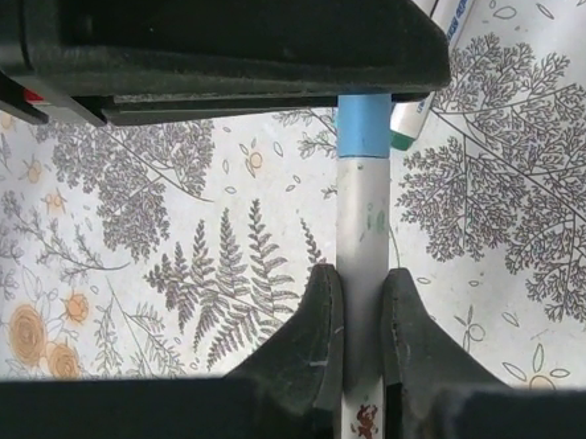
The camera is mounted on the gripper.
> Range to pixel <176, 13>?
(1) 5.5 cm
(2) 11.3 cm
(2) 11.3 cm
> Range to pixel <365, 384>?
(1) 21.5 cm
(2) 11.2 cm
(2) 11.2 cm
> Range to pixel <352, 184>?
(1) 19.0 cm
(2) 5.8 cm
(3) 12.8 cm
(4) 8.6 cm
(3) 12.8 cm
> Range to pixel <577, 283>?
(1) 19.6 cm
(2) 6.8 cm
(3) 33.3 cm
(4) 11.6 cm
(1) 19.6 cm
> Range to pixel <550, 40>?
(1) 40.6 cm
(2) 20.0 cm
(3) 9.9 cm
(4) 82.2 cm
(2) 20.0 cm
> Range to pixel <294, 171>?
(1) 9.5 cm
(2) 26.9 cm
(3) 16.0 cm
(2) 26.9 cm
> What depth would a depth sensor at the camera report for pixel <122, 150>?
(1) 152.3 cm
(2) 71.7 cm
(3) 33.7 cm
(3) 33.7 cm
